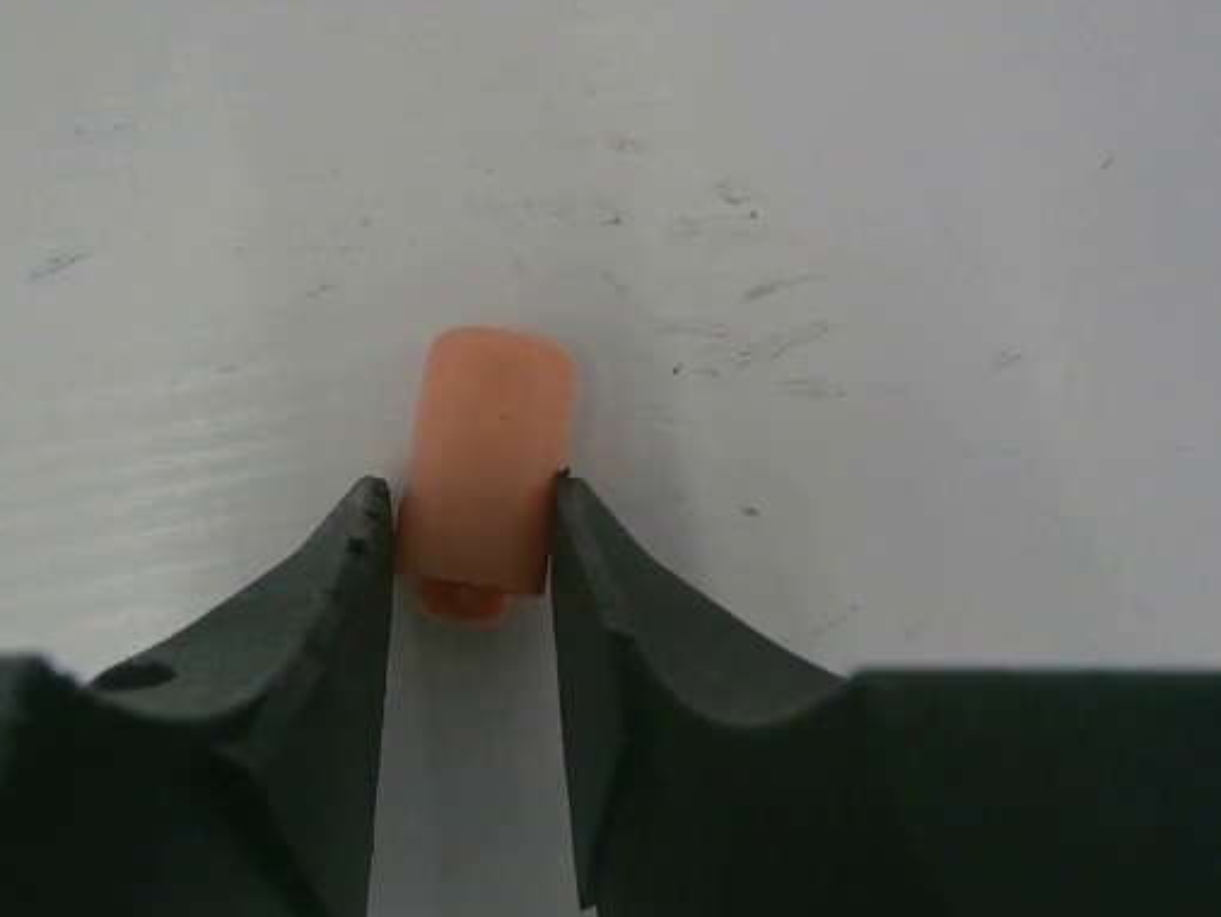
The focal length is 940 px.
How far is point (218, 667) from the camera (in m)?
0.075
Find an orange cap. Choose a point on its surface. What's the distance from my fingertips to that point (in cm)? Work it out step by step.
Where the fingertips would meet: at (474, 499), depth ~ 14.9 cm
Orange cap: at (493, 418), depth ~ 14.1 cm
Forward = object depth - fingertip depth = 14.1 - 14.9 = -0.8 cm
Right of the fingertips ~ 0.3 cm
Down from the fingertips ~ -1.3 cm
Straight-line distance = sqrt(forward**2 + right**2 + down**2) = sqrt((-0.8)**2 + 0.3**2 + (-1.3)**2) = 1.6 cm
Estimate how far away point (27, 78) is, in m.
0.164
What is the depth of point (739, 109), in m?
0.180
